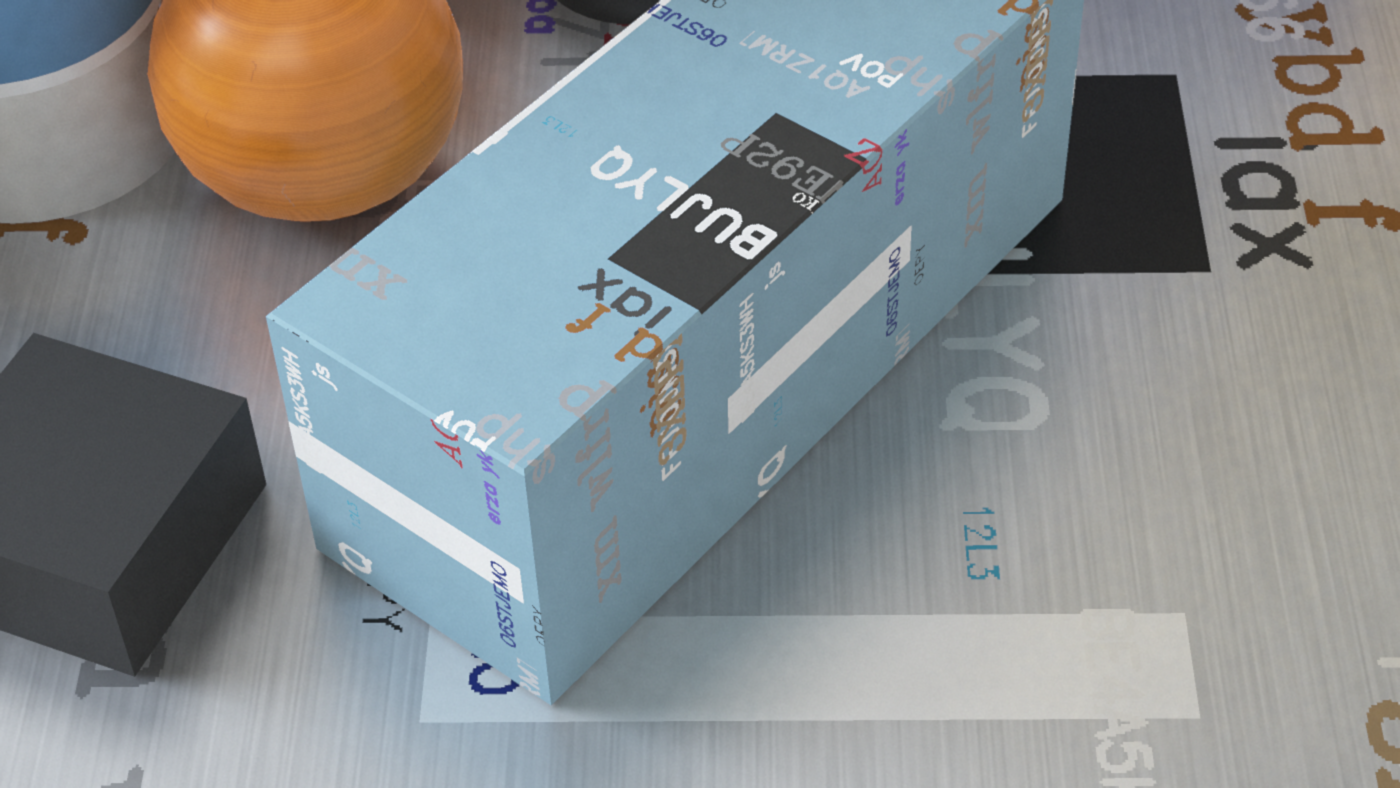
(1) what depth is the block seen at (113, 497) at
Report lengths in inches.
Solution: 20.7
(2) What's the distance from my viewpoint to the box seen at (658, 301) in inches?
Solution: 19.5
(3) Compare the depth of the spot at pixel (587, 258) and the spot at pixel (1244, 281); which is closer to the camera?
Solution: spot at pixel (587, 258)
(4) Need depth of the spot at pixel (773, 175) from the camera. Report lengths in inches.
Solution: 20.4
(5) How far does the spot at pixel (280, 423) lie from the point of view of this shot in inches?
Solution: 22.7
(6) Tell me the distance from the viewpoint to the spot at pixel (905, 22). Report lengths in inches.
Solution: 21.7
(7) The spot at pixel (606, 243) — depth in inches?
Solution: 20.0
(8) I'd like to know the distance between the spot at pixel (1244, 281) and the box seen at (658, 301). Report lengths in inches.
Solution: 6.7
